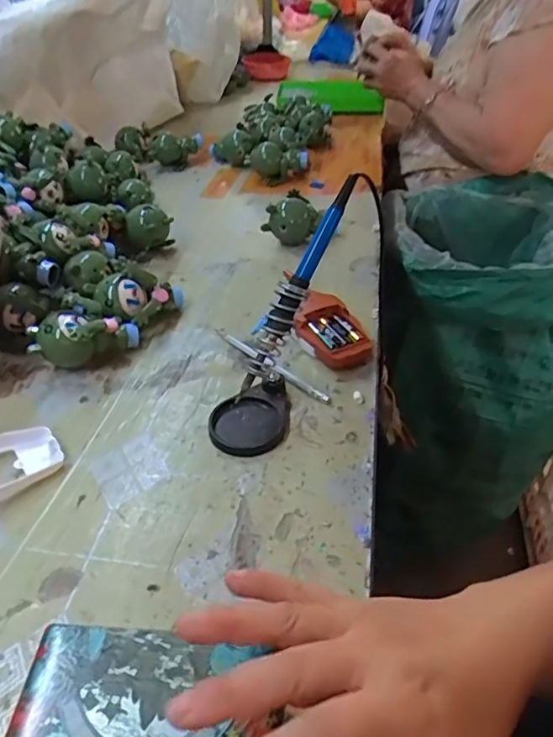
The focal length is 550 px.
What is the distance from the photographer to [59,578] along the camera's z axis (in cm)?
38.3

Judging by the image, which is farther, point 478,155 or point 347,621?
point 478,155

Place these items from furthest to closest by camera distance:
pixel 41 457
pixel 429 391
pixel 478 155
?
pixel 478 155, pixel 429 391, pixel 41 457

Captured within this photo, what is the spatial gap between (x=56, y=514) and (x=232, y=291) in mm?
337

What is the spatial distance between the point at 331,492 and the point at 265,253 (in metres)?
0.390

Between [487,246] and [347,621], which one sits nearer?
[347,621]

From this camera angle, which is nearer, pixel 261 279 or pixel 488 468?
pixel 261 279

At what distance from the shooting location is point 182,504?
0.427 metres

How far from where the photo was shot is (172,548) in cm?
39.8

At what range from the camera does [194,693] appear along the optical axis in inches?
7.96

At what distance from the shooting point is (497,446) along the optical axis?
901 millimetres

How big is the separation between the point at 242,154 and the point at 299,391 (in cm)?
62.7

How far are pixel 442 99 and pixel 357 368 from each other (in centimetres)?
65.7

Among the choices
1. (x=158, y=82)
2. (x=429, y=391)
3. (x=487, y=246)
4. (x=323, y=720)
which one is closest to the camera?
(x=323, y=720)

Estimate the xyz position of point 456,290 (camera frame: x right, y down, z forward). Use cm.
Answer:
(26.1, -11.3, 78.9)

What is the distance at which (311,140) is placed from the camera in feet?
3.448

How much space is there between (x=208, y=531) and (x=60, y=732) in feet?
0.609

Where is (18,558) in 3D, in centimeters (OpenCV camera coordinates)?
(-18.7, 13.8, 39.6)

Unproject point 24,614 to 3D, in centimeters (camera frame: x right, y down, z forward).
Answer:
(-16.8, 16.4, 36.4)

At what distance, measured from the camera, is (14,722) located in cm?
23.4

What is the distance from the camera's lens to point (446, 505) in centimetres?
95.1

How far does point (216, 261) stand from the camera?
723mm

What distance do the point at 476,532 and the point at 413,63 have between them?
0.937 metres
